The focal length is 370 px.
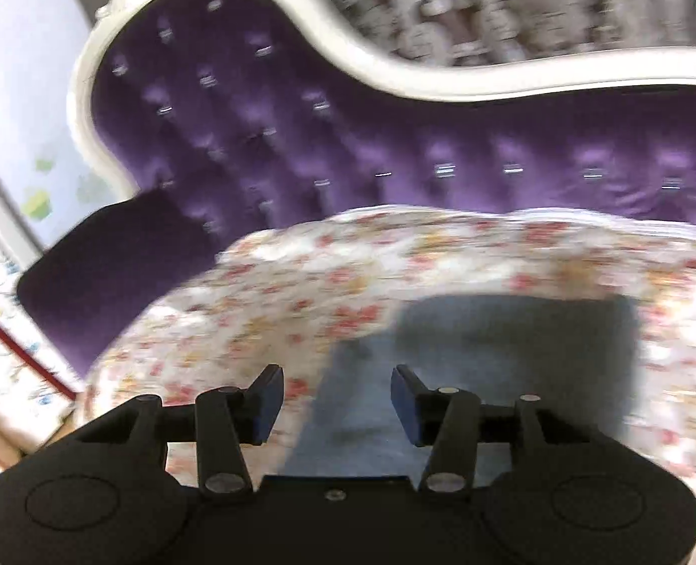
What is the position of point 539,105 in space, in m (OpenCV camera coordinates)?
(0.210, -0.194, 0.335)

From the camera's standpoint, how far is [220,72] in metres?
0.470

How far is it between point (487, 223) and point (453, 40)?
0.231 m

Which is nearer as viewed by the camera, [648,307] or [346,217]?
[648,307]

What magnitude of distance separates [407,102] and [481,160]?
11.9 centimetres

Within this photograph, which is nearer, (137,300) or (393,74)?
(393,74)

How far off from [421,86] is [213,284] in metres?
0.390

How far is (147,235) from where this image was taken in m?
0.549

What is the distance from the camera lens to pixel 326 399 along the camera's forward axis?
0.284 meters

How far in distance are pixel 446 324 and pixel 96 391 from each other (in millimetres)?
457

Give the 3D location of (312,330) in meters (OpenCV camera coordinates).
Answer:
(-0.035, 0.048, 0.368)

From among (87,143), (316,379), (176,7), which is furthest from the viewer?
(87,143)

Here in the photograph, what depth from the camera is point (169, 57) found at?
1.501 ft

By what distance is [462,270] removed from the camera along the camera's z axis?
35.3 centimetres

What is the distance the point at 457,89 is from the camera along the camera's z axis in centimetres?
39.3

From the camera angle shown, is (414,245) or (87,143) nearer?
(414,245)

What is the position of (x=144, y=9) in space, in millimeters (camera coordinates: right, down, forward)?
(-336, -462, 427)

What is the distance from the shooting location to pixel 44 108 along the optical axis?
49.5 cm

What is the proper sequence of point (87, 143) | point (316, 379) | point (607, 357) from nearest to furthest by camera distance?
point (607, 357) → point (316, 379) → point (87, 143)

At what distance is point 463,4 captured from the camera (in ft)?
1.107

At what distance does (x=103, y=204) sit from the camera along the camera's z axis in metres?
0.592

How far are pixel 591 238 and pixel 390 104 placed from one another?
0.965 feet

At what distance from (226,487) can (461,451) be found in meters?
0.045
